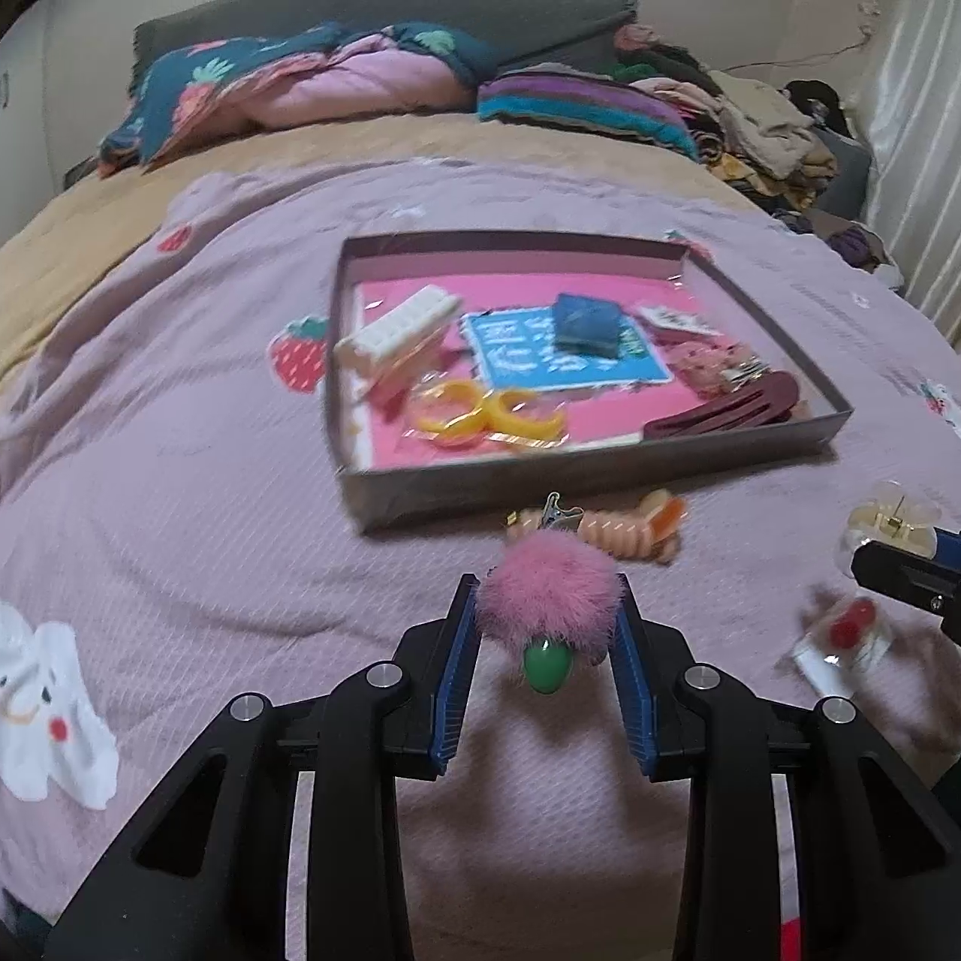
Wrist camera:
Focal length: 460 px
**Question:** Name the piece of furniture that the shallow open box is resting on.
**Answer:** A bed

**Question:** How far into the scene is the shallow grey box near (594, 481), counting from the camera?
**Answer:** 20.6 cm

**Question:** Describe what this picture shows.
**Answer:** A black gripper with blue pads holds a fluffy pink pompom item above a bed, where a shallow open box of small colourful items sits on a strawberry-patterned blanket.

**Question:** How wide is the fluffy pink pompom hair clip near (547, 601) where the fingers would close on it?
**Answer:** 3.2 cm

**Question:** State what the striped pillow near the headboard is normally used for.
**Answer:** Resting the head on

